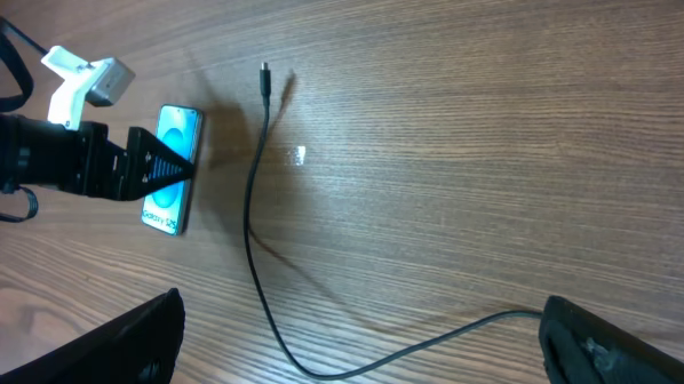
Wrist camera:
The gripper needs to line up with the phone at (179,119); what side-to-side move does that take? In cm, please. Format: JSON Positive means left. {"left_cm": 21.1}
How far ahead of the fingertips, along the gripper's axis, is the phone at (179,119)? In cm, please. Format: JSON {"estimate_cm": 33.6}
